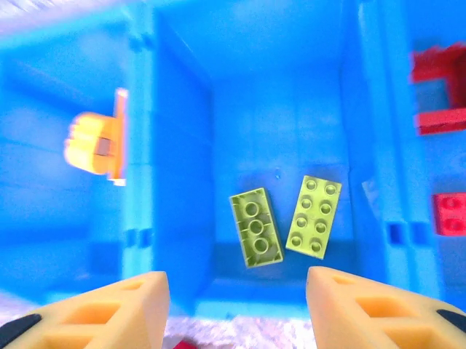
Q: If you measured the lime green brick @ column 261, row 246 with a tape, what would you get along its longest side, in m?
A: 0.065 m
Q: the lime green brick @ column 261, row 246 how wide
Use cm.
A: 3.1 cm
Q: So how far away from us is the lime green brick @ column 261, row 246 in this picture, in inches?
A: 9.8 in
